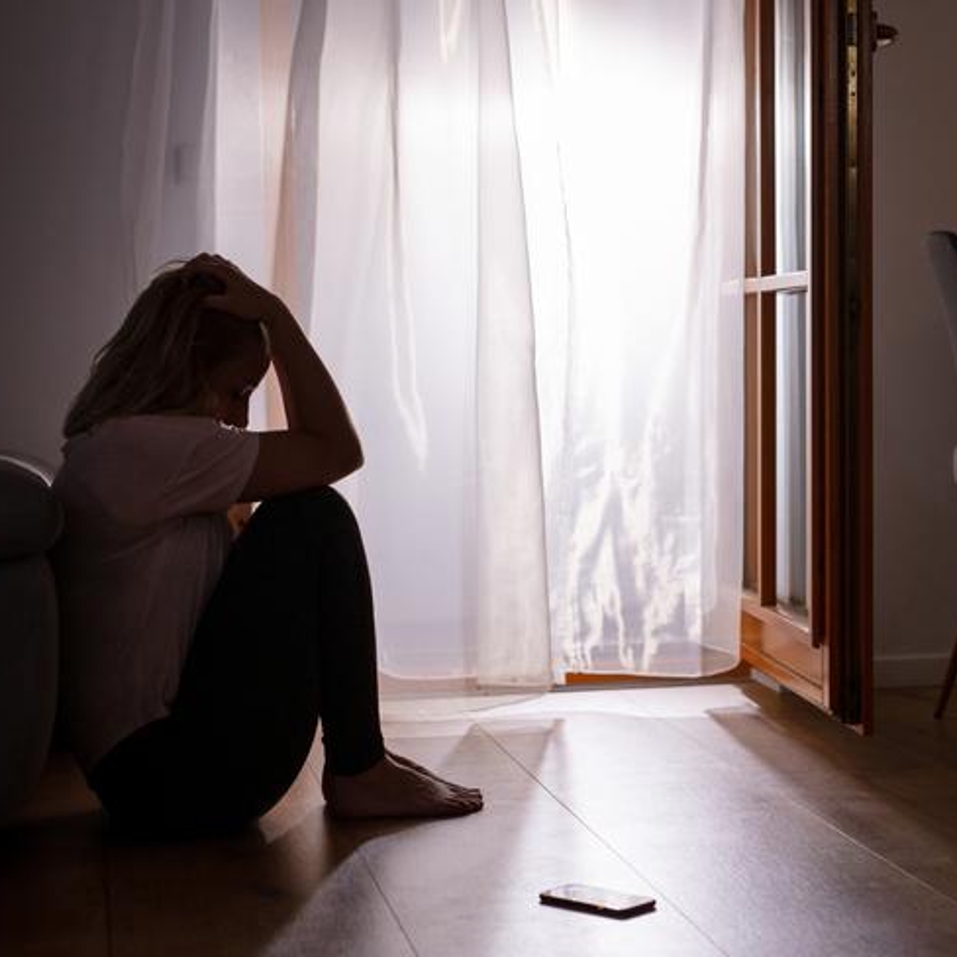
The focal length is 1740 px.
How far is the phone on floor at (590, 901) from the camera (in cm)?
202.5
